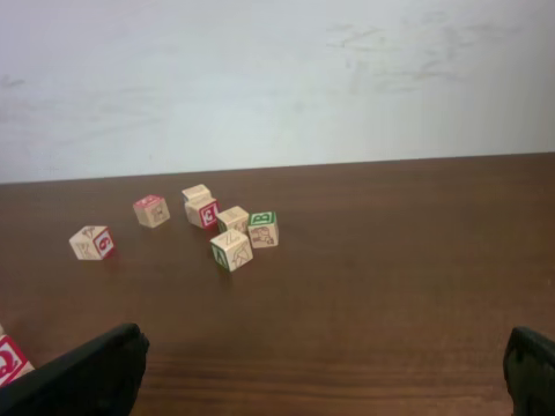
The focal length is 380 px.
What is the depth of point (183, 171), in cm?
65.6
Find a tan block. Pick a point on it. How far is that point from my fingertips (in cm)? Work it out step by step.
Where the fingertips would meet: pixel (321, 344), depth: about 9.5 cm
Tan block: pixel (231, 247), depth: about 39.1 cm
Ahead = object depth - fingertip depth = 39.1 - 9.5 = 29.6 cm
Right of the fingertips: about -9.4 cm
Down from the fingertips: about 0.8 cm
Total distance = sqrt(ahead^2 + right^2 + down^2) = sqrt(29.6^2 + (-9.4)^2 + 0.8^2) = 31.1 cm
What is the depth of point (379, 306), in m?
0.336
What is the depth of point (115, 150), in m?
0.642
